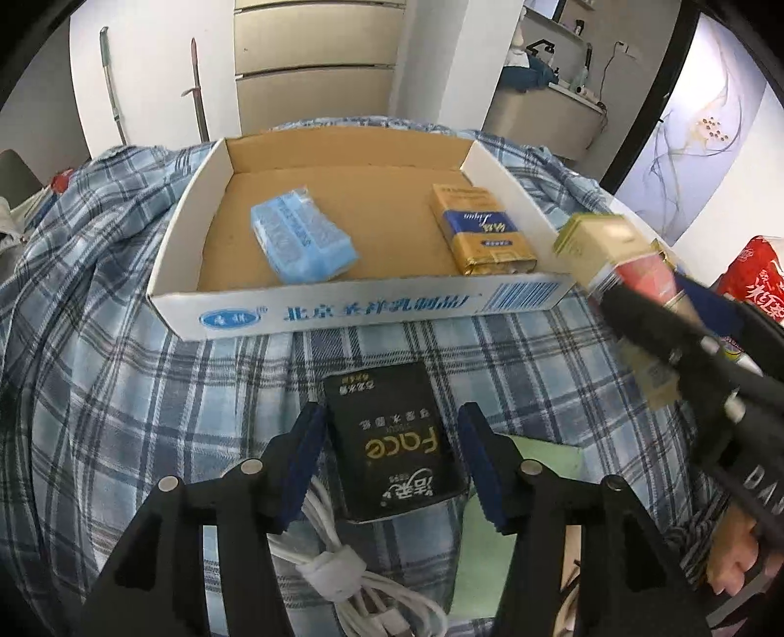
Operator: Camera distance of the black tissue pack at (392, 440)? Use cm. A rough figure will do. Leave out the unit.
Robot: 11
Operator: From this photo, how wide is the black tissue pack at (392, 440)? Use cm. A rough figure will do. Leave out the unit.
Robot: 4
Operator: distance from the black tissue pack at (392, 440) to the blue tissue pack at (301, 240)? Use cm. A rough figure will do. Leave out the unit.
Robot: 11
